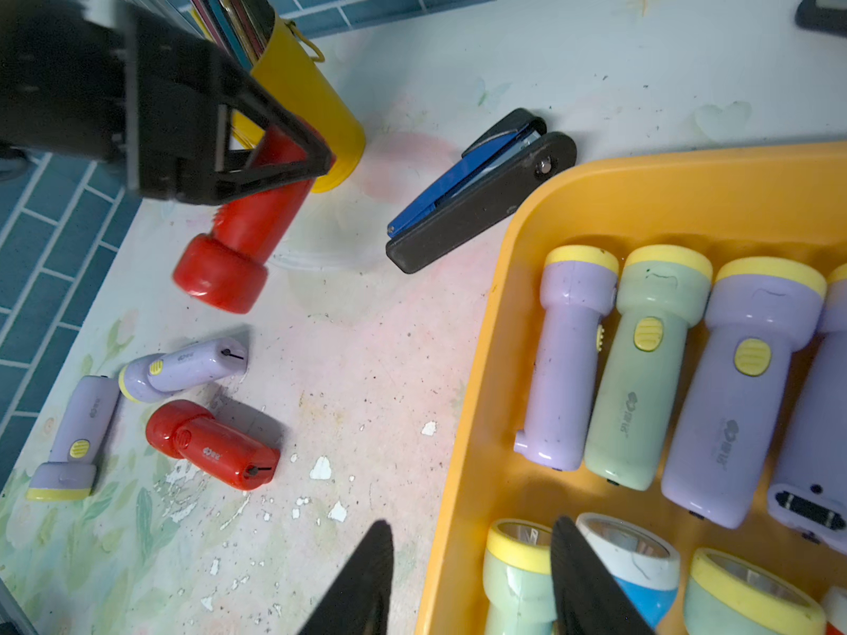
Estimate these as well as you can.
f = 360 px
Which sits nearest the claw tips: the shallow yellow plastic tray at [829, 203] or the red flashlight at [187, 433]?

shallow yellow plastic tray

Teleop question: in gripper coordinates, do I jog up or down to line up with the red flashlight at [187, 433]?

down

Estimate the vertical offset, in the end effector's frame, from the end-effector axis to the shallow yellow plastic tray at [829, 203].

up by 6.2 cm

